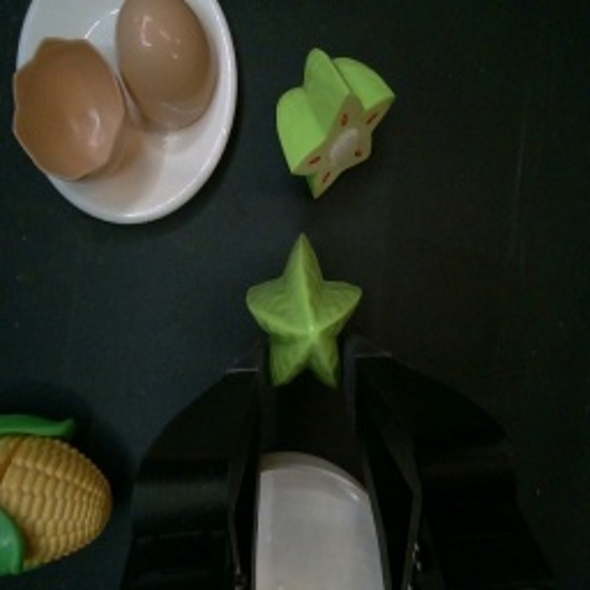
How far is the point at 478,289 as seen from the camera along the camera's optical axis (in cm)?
19.4

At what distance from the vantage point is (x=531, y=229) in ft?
0.64

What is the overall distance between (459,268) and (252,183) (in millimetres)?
116

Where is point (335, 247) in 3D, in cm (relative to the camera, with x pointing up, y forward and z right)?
(2.0, 19.1, 2.1)

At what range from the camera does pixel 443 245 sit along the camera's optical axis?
0.19m

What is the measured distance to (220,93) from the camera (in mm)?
176

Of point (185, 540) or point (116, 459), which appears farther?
point (116, 459)

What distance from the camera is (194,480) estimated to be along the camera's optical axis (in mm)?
71

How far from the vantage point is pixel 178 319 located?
0.19m

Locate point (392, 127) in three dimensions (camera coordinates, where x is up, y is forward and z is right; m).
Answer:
(0.068, 0.191, 0.051)

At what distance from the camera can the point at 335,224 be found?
0.625 feet

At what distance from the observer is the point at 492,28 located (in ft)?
0.63

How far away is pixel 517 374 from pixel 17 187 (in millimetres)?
279

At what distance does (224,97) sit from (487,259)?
0.495 ft

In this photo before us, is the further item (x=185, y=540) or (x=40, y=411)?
(x=40, y=411)

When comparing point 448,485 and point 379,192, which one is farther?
point 379,192

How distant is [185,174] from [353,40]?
103 mm

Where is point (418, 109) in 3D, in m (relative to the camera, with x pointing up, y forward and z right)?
(0.075, 0.191, 0.065)

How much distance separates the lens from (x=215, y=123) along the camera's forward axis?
0.585 ft

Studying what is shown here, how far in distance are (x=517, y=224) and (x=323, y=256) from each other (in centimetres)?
10.7

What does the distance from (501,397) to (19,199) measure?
0.888 ft
